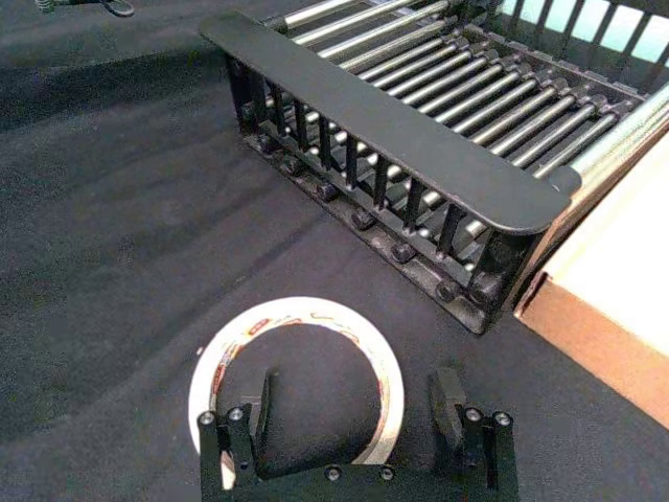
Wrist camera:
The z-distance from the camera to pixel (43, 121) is 13 in.
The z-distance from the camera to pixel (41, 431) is 7 in.
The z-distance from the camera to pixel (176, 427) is 7 in.
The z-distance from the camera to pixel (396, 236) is 9 in.
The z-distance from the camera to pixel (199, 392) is 7 in.
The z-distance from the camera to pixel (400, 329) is 8 in.
